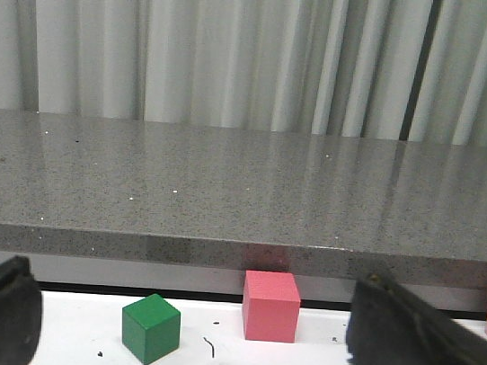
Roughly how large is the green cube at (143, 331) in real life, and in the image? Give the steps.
Physical span: about 7.5 cm
Edges: (122, 342), (179, 313)
Span in pixels = sqrt((179 - 122)^2 + (342 - 313)^2) = 64 px
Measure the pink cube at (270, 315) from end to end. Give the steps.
Physical span: about 8.0 cm
Edges: (269, 340), (273, 272)
Span in pixels = sqrt((273 - 269)^2 + (340 - 272)^2) = 68 px
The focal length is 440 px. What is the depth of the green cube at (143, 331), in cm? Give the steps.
Distance from the camera = focal length * physical span / span in pixels = 440 * 7.5 / 64 = 51.6 cm
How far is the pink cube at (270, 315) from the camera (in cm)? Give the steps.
Distance from the camera = focal length * physical span / span in pixels = 440 * 8.0 / 68 = 51.8 cm
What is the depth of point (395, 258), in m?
0.562
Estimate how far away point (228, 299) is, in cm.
60.0
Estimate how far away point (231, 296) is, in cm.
59.9
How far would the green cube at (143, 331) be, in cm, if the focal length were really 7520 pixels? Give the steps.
Distance from the camera = focal length * physical span / span in pixels = 7520 * 7.5 / 64 = 881.2 cm
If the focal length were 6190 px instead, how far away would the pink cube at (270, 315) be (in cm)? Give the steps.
Distance from the camera = focal length * physical span / span in pixels = 6190 * 8.0 / 68 = 728.2 cm
